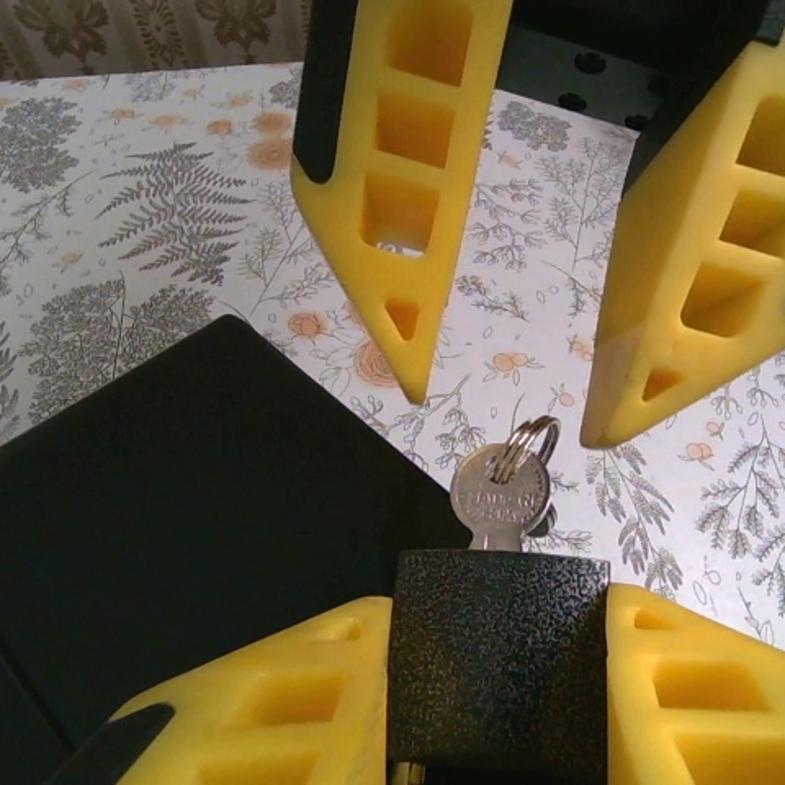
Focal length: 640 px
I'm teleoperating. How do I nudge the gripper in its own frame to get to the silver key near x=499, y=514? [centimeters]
right: 0.1, then up: 1.1, then forward: 1.2
